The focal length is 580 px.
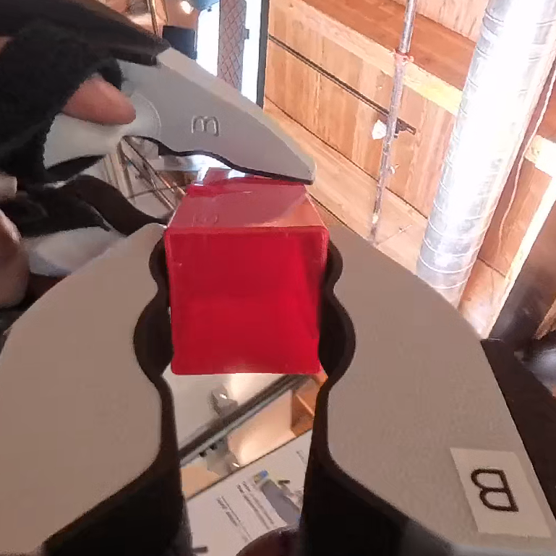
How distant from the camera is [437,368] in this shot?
0.089 metres

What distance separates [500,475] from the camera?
7.4cm

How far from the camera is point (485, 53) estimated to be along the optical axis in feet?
6.434

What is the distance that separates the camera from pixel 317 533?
0.079 m

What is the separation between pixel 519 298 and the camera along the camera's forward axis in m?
2.185

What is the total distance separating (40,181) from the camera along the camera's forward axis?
0.177 m

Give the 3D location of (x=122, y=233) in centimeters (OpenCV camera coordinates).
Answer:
(-5.2, -1.5, 19.0)

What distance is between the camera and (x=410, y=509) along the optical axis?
0.069 metres

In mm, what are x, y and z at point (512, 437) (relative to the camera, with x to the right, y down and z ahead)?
(31, 21, 79)

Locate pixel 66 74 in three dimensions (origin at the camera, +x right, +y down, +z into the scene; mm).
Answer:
(-55, -53, 149)

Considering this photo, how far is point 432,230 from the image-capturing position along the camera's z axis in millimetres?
2669

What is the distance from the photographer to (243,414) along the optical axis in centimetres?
171.7
